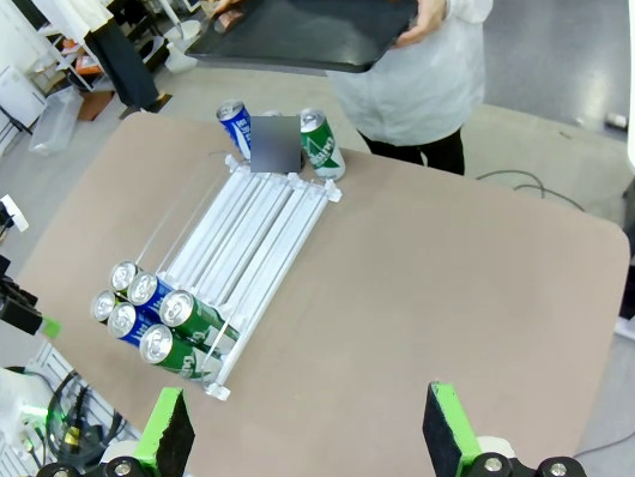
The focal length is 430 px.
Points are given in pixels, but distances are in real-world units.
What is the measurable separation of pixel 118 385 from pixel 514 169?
1.622 m

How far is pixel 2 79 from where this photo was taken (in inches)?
118.05

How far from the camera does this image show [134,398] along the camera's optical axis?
651mm

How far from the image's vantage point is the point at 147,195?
34.74 inches

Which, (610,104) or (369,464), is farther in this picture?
(610,104)

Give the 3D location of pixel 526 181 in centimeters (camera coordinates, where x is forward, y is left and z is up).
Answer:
(162.4, -84.5, 23.7)

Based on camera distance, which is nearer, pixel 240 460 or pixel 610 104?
pixel 240 460

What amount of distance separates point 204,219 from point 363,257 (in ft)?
1.022

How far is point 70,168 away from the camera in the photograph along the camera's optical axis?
2.753 metres

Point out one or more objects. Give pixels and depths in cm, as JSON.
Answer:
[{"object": "table", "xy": [448, 271], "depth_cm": 59.7}]

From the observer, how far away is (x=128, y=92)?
7.971 feet

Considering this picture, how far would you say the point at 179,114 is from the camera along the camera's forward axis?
2567 mm

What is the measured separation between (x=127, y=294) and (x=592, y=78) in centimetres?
220.6

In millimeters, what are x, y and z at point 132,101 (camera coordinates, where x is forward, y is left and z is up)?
(2506, 1166, 876)

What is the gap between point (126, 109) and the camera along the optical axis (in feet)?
9.333

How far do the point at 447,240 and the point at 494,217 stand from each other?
8.0cm

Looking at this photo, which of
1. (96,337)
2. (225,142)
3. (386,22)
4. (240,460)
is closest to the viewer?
(240,460)

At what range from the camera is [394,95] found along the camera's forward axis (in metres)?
0.824
